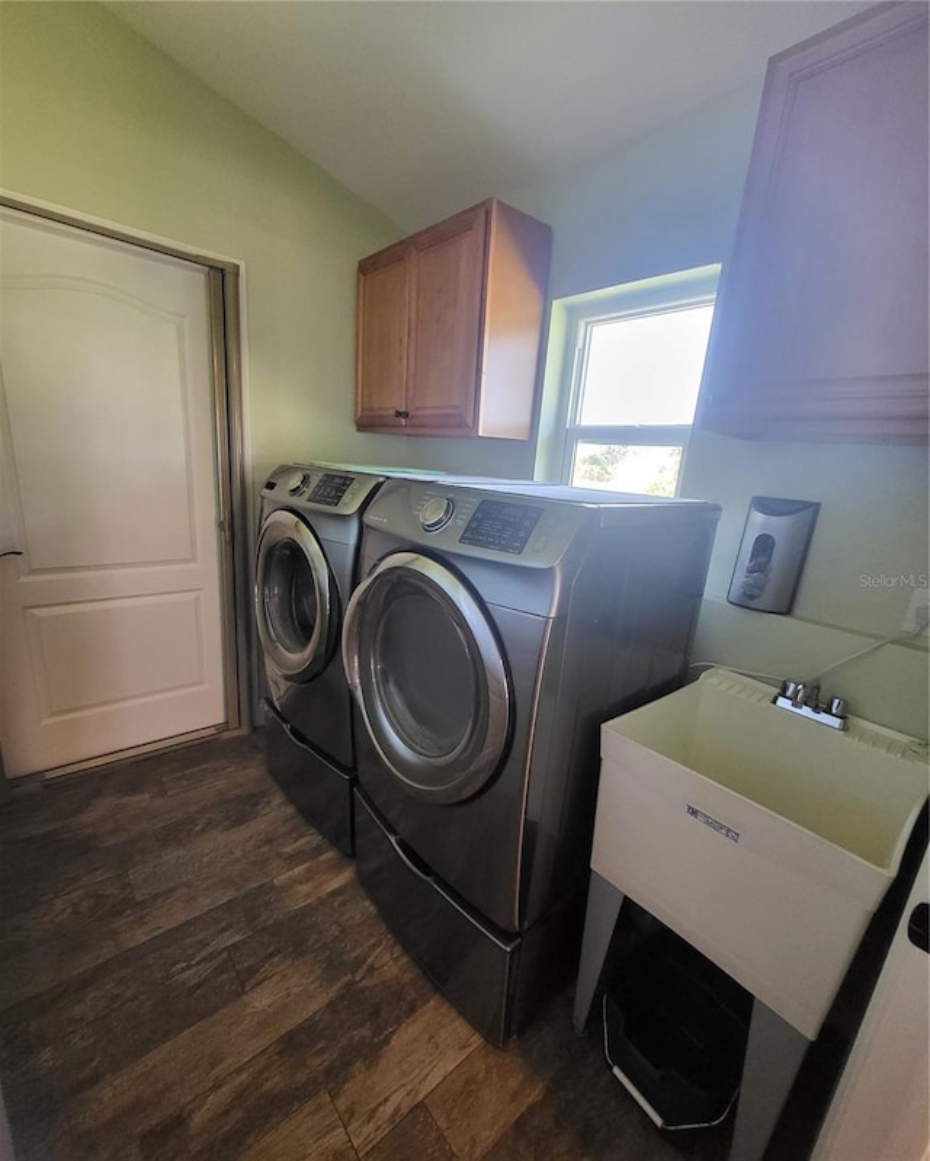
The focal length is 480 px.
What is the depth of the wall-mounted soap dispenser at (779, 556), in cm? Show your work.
Edges: (786, 498), (758, 612)
Physical size ≈ 31.1 cm
Apparent size = √((786 − 758)² + (612 − 498)²) = 117 px
Distance = focal length × physical size ÷ apparent size = 480 × 31.1 ÷ 117 = 127.6 cm
